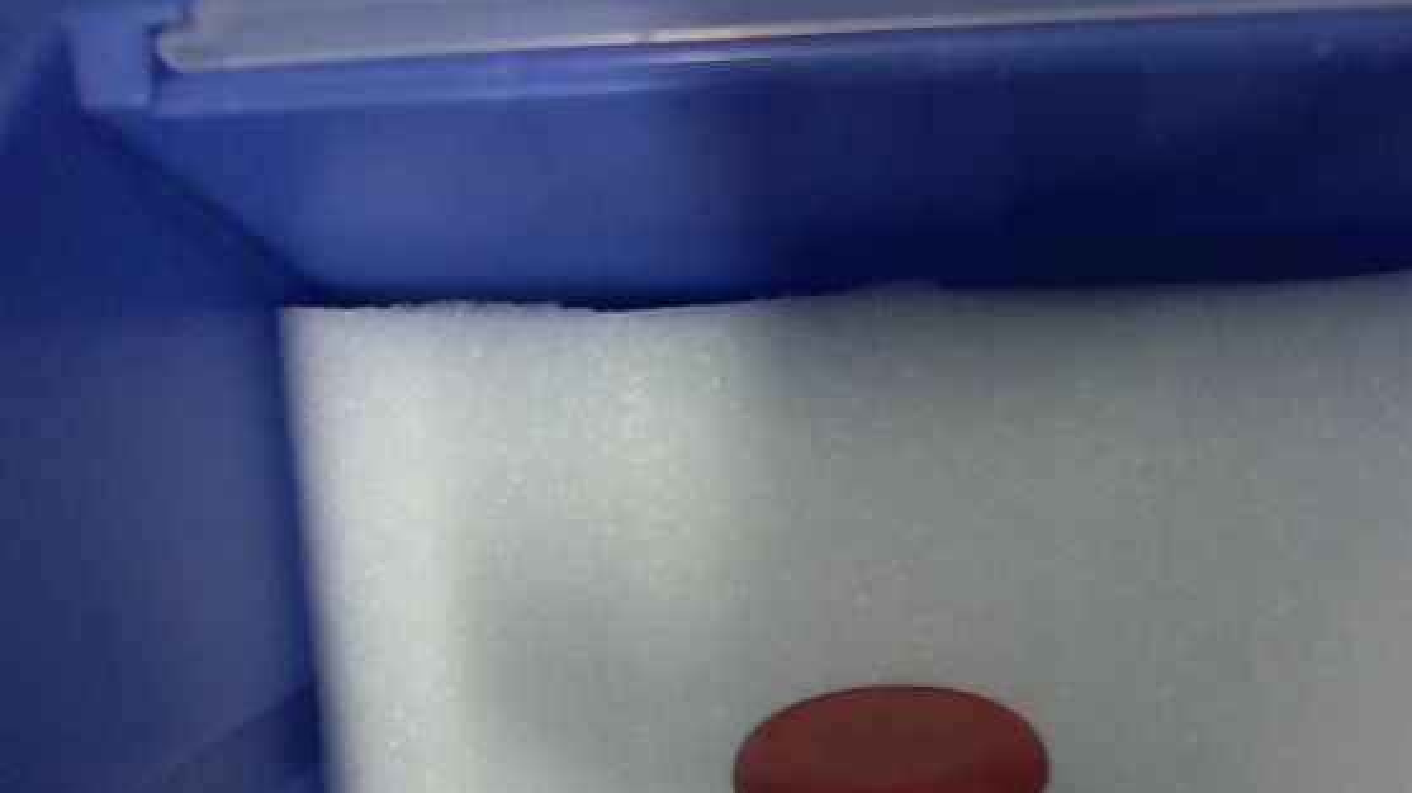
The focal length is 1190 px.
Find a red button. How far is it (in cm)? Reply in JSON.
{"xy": [880, 776], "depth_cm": 14.3}
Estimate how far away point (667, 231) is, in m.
0.17
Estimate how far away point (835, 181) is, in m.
0.16
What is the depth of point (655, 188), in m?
0.16
